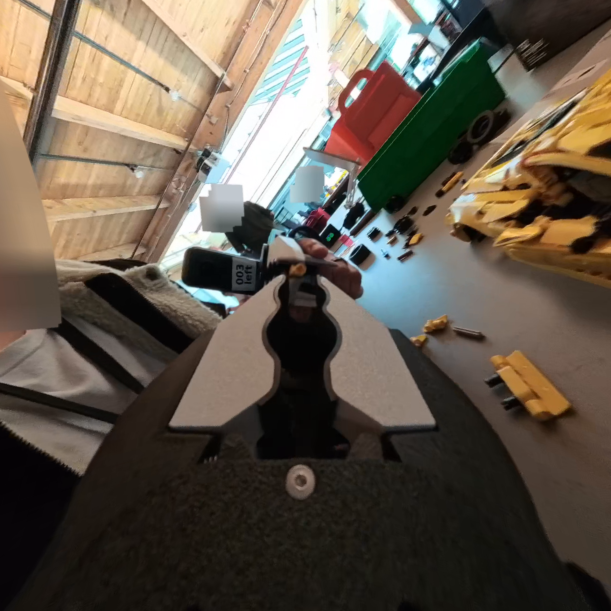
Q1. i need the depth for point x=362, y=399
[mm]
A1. about 70 mm

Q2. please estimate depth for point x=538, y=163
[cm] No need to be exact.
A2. about 14 cm

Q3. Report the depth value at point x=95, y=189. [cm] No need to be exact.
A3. about 370 cm

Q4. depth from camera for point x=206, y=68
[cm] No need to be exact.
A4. about 388 cm

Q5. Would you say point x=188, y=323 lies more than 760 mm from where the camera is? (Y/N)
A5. N

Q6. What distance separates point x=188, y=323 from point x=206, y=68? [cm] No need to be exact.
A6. about 524 cm

